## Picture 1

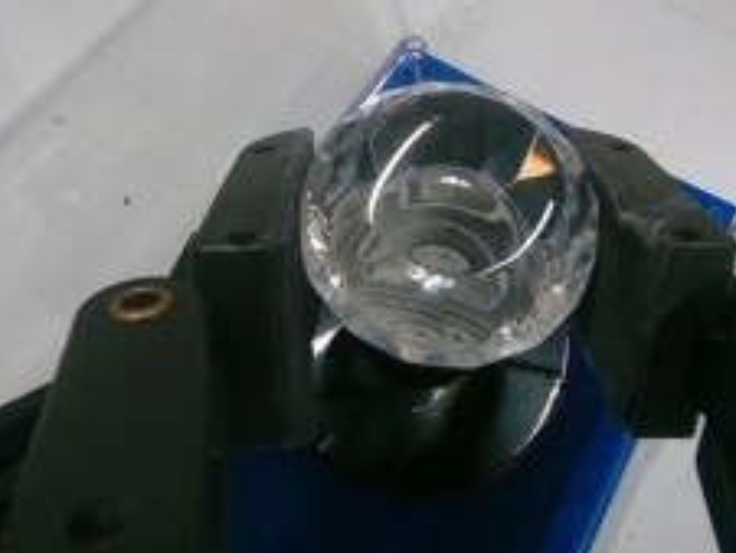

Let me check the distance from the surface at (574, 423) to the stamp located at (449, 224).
6.5 cm
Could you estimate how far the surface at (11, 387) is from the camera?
14.8 cm
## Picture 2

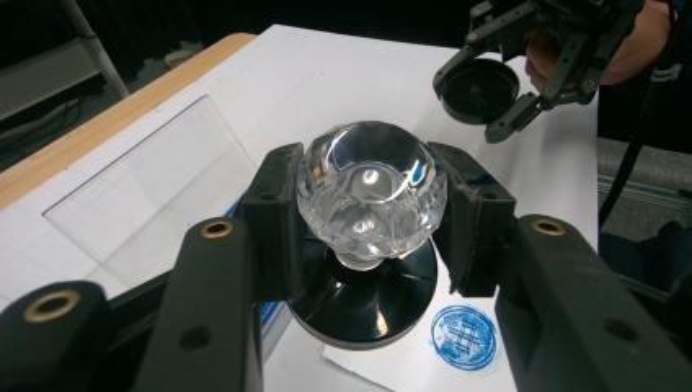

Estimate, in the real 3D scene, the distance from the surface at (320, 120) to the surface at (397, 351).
26.8 cm
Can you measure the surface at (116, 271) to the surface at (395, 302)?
26.4 cm
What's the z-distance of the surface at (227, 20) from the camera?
129.6 cm
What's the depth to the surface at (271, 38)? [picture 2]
57.4 cm
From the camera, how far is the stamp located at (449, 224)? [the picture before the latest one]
8.3 cm
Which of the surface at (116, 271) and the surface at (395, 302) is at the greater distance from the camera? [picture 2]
the surface at (116, 271)
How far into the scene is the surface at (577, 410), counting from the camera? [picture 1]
13.2 cm
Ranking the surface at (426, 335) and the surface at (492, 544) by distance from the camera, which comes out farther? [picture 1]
the surface at (492, 544)
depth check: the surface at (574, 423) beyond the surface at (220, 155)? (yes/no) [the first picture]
no
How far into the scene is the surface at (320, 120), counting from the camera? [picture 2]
40.6 cm
